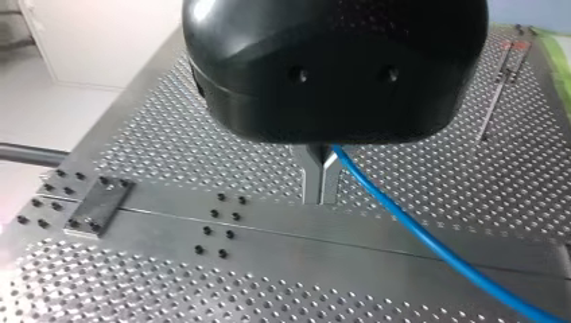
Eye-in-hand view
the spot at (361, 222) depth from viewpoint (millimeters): 538
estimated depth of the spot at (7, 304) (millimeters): 448
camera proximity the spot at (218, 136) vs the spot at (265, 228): spot at (265, 228)
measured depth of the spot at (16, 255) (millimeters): 495
